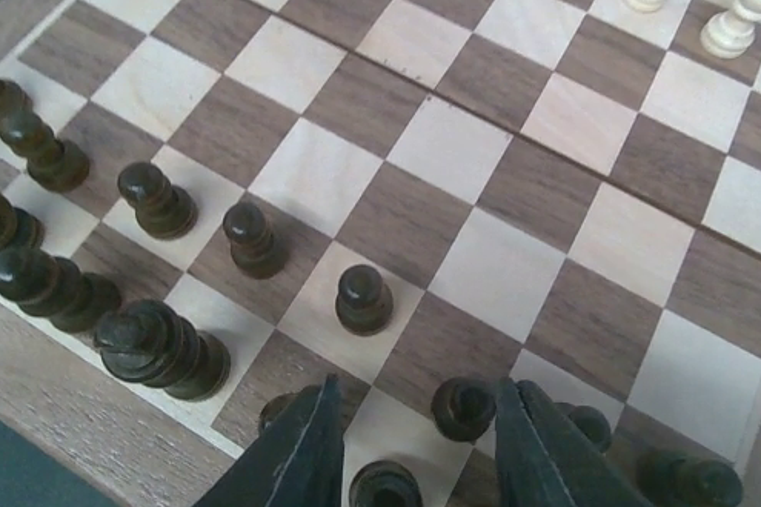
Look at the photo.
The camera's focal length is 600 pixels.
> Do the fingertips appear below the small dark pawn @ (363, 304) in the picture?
yes
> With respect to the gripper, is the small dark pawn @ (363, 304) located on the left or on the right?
left
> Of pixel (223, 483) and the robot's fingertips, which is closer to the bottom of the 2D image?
pixel (223, 483)
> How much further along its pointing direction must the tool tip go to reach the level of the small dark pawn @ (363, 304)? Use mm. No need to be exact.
46 millimeters
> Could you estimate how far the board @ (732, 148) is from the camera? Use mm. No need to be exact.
192 millimeters
